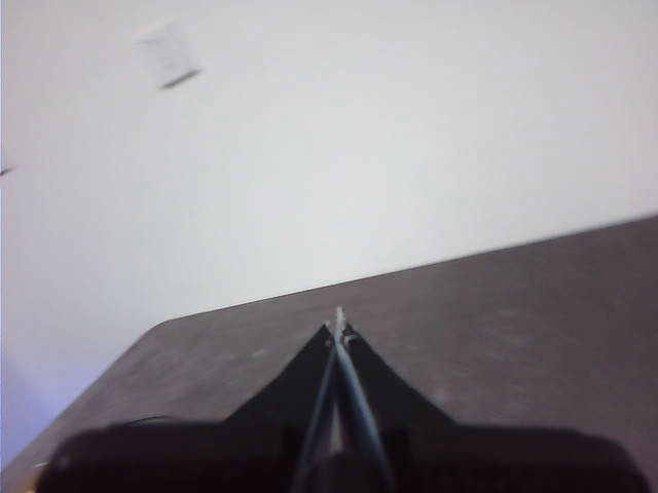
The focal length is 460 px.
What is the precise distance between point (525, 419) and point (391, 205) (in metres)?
0.45

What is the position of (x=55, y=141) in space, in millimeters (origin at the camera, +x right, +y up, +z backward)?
(-594, 219, -980)

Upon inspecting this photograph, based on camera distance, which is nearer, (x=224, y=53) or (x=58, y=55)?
(x=224, y=53)

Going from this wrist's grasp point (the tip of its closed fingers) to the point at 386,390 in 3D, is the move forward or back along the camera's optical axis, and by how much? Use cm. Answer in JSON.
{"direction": "back", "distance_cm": 4.3}

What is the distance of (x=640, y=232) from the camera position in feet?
2.23

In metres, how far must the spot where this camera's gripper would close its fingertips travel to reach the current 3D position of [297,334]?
0.69

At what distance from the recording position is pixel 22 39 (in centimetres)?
88.5

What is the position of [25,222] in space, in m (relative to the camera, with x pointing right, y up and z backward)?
(-0.753, 0.055, -1.124)

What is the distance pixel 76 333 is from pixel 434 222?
104.1cm

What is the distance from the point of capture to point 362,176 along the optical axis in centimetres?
82.5

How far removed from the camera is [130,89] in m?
0.88

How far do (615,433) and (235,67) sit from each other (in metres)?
0.74

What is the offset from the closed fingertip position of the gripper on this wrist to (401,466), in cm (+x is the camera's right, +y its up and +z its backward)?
(0.9, -0.4, 7.0)

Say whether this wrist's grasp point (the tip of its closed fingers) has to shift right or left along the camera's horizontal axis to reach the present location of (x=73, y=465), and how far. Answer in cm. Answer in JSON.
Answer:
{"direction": "left", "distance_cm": 2.9}

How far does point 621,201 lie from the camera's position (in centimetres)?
71.5

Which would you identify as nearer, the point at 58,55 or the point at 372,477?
the point at 372,477

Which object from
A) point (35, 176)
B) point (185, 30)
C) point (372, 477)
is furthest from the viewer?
point (35, 176)

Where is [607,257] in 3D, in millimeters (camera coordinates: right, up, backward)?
(379, -17, -656)

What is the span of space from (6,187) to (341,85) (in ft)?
2.79

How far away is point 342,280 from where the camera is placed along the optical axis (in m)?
0.93

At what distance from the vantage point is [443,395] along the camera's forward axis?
54.5 centimetres

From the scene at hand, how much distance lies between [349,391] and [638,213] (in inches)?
30.39

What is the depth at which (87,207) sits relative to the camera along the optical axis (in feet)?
3.43

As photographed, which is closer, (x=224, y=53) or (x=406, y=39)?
(x=406, y=39)

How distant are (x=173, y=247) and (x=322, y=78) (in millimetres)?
513

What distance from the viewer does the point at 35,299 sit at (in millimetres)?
1259

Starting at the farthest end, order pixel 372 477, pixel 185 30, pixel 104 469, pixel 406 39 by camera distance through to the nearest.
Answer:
1. pixel 185 30
2. pixel 406 39
3. pixel 372 477
4. pixel 104 469
